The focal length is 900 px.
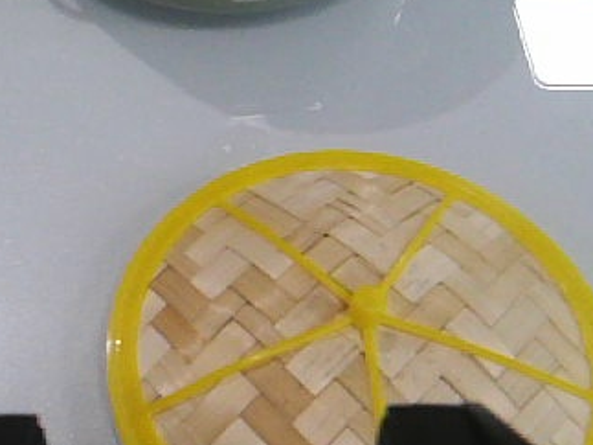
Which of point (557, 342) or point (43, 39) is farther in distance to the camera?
point (43, 39)

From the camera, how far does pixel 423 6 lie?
22.36 inches

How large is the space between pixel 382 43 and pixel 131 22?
15.1cm

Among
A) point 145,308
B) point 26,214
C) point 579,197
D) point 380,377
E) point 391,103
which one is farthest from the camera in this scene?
point 391,103

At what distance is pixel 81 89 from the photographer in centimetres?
50.4

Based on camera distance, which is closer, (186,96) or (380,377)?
(380,377)

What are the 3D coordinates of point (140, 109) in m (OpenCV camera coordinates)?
(-0.087, -0.063, 0.498)

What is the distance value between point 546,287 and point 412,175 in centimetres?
8.3

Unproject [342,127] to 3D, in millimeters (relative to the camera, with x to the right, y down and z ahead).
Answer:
(25, -52, 502)

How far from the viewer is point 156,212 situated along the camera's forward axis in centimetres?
45.5

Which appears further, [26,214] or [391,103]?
[391,103]

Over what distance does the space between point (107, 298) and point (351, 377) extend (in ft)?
0.415

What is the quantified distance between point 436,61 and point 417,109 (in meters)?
0.042

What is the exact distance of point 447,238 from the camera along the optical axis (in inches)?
16.65

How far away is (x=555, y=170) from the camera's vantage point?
49.5cm

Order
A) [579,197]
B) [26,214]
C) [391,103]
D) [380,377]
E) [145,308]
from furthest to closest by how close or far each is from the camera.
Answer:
[391,103] > [579,197] > [26,214] > [145,308] > [380,377]

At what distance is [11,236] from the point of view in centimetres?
43.9

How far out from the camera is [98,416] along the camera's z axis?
386 millimetres

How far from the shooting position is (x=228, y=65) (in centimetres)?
52.4

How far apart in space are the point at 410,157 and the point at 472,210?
62mm

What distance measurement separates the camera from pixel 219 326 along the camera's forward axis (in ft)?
1.261

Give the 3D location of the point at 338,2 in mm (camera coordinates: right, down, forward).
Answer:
(25, -135, 565)

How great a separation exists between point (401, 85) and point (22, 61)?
218mm
